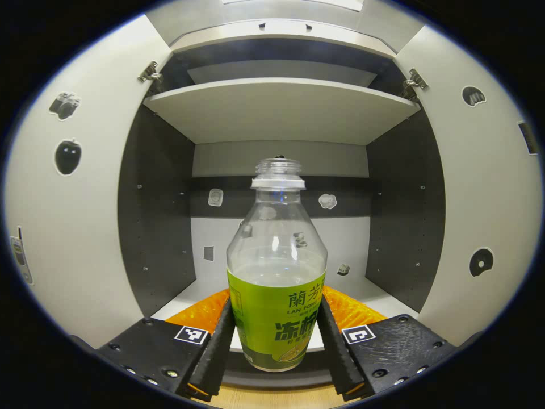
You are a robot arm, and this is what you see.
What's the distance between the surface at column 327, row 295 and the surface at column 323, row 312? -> 0.8 in
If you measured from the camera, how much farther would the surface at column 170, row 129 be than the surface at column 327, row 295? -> 8.1 in
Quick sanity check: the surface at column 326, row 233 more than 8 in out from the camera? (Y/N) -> Y
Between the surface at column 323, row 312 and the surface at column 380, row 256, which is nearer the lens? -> The surface at column 323, row 312
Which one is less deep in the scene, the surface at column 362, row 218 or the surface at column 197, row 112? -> The surface at column 197, row 112
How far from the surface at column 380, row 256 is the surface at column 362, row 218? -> 5.0 in
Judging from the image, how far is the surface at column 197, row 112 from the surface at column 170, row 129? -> 3.3 in
